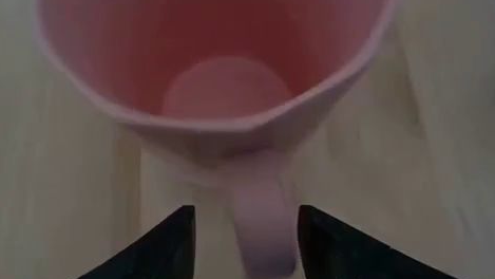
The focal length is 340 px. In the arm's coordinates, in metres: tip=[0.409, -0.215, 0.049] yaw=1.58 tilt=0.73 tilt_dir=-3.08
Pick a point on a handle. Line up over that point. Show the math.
Handle: at (263, 207)
Going straight down, the gripper lands at: (251, 223)
Offset right in the image ~ 0.002 m
Offset up in the image ~ -0.003 m
Image right, in the arm's axes = (cos(yaw), sin(yaw)) = (cos(1.58), sin(1.58)) = (-0.009, 1.000)
Image up, in the arm's axes = (-sin(yaw), cos(yaw)) = (-1.000, -0.009)
Move = offset right * image right + offset up * image up = 0.002 * (-0.009, 1.000) + (-0.003) * (-1.000, -0.009) = (0.003, 0.002) m
Goal = tip + move = (0.409, -0.215) + (0.003, 0.002) = (0.412, -0.213) m
Length of the move = sqrt(0.003**2 + 0.002**2) = 0.004 m
Already lined up (within 0.02 m)? 0.004 < 0.02, so yes
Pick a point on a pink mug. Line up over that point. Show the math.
Pink mug: at (215, 56)
Going straight down, the gripper lands at: (251, 223)
Offset right in the image ~ -0.013 m
Offset up in the image ~ 0.089 m
Image right, in the arm's axes = (cos(yaw), sin(yaw)) = (cos(1.58), sin(1.58)) = (-0.009, 1.000)
Image up, in the arm's axes = (-sin(yaw), cos(yaw)) = (-1.000, -0.009)
Move = offset right * image right + offset up * image up = -0.013 * (-0.009, 1.000) + 0.089 * (-1.000, -0.009) = (-0.089, -0.014) m
Goal = tip + move = (0.409, -0.215) + (-0.089, -0.014) = (0.320, -0.229) m
Length of the move = sqrt((-0.089)**2 + (-0.014)**2) = 0.090 m
Already lined up (within 0.02 m)? 0.090 >= 0.02, so no
